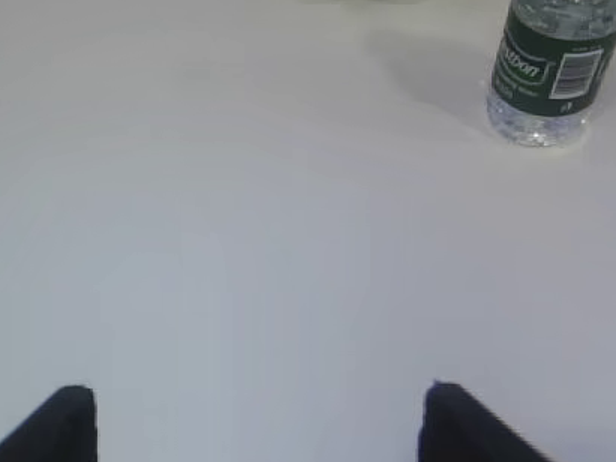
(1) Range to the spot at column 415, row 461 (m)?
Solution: 0.342 m
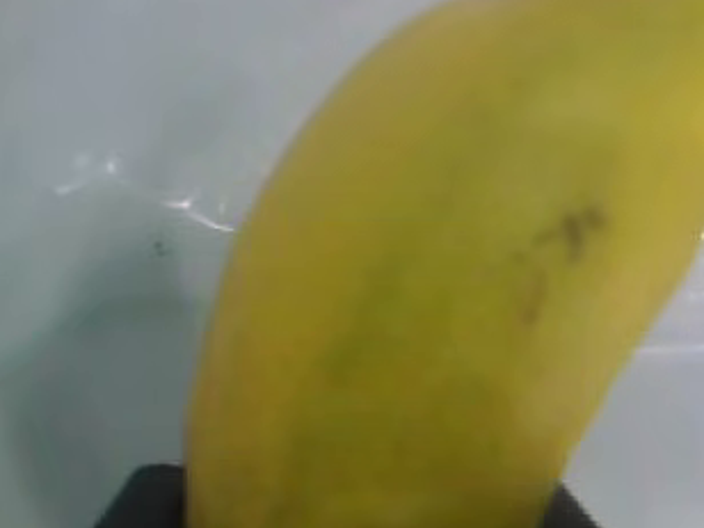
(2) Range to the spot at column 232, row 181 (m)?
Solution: 0.179 m
